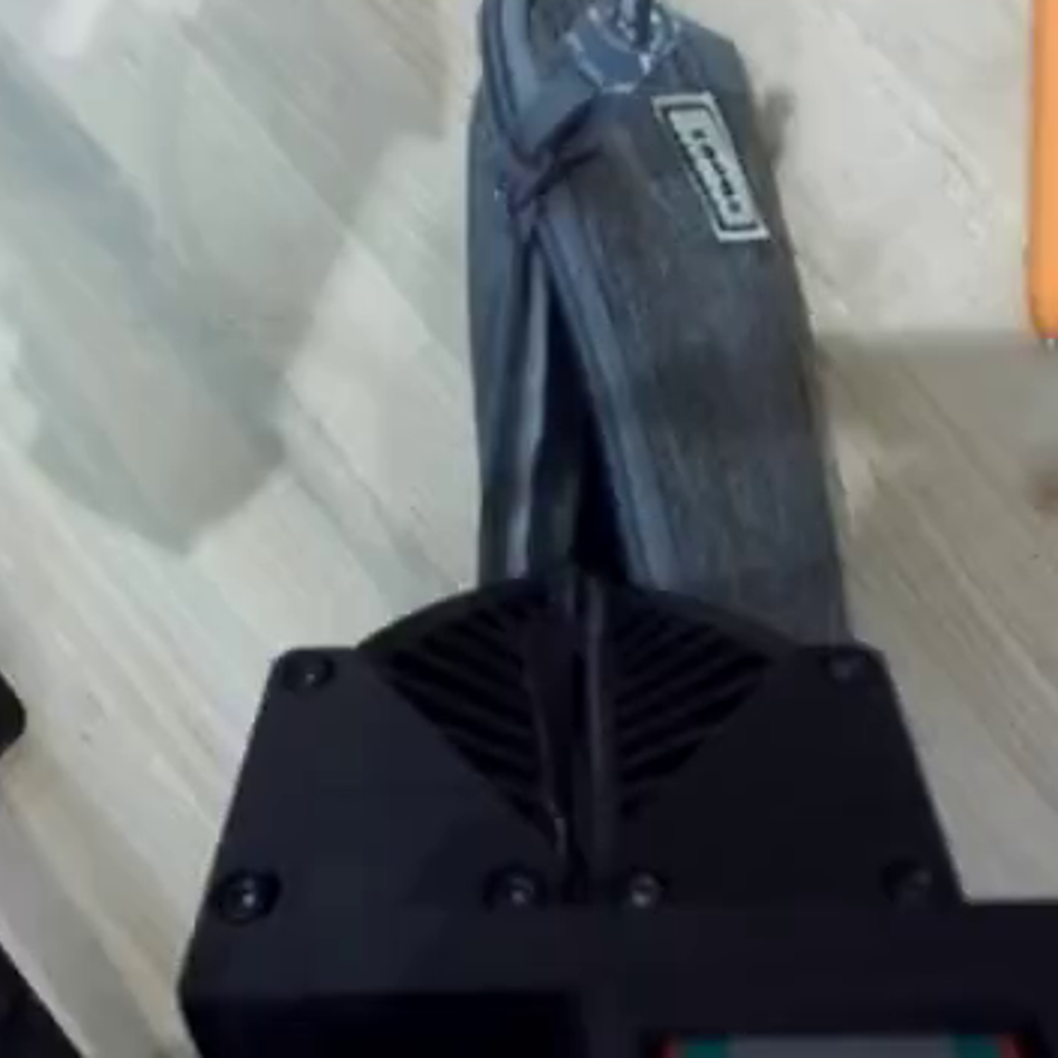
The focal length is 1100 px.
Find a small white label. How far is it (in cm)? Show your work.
Pixel: (690, 112)
Edges: (680, 93), (751, 241)
Span in pixels = √((751 - 680)² + (241 - 93)²) = 164 px
Physical span ≈ 3.6 cm
Distance from the camera = focal length · physical span / span in pixels = 1100 · 3.6 / 164 = 24.1 cm
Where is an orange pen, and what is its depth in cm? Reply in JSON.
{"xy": [1050, 178], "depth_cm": 26.1}
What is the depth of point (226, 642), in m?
0.348
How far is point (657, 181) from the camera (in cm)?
22.6
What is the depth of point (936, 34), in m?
0.273
